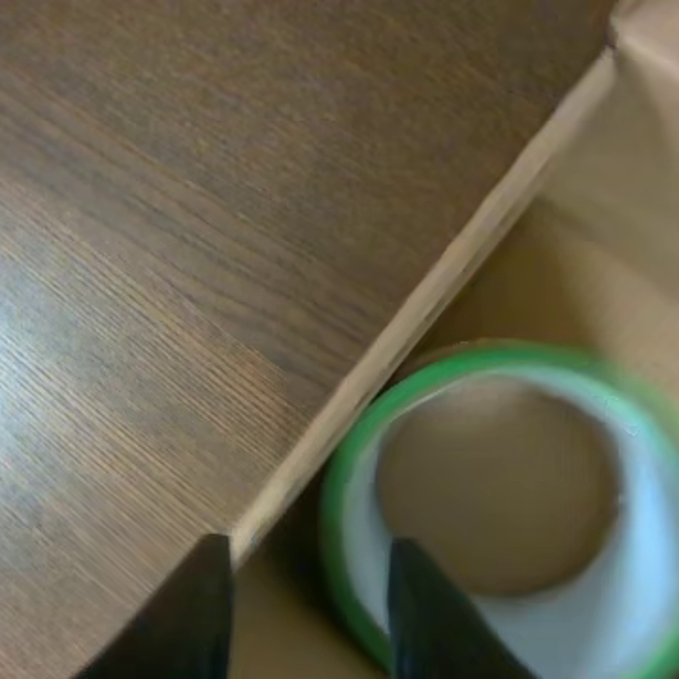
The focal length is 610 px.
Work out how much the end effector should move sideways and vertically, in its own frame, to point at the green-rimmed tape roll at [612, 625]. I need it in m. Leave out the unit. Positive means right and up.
[+0.084, -0.074]
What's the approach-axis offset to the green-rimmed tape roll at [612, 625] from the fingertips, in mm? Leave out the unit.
51
